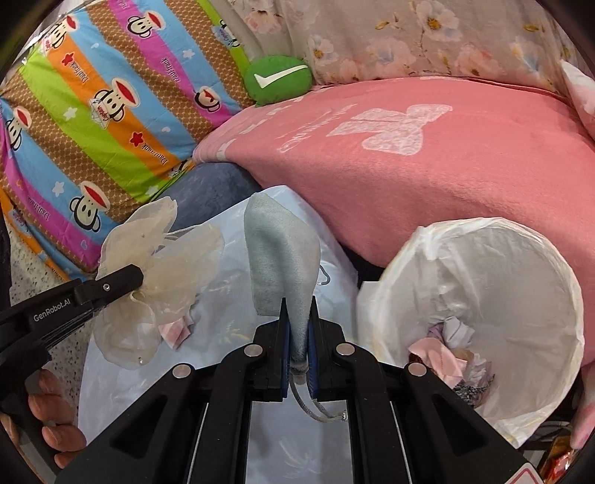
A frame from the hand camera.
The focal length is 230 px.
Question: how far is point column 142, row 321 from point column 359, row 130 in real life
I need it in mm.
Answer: ~471 mm

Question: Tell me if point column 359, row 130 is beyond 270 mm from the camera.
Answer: yes

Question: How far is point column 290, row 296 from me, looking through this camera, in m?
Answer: ~0.112 m

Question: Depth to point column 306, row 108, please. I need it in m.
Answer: ~0.698 m

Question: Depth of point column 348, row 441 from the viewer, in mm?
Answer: ~142 mm

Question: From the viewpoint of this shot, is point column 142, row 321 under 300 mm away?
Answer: yes

